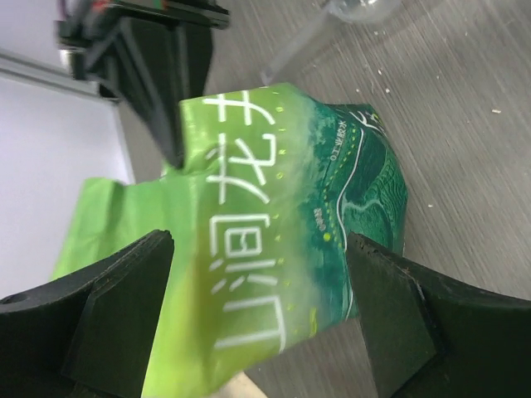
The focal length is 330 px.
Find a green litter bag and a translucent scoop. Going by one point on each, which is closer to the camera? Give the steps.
Green litter bag: at (288, 172), depth: about 19.8 cm
Translucent scoop: at (314, 36), depth: about 36.5 cm
Depths: 19.8 < 36.5
Closer to the camera: green litter bag
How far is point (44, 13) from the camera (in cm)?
46.2
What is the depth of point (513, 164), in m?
0.262
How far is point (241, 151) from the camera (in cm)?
18.8
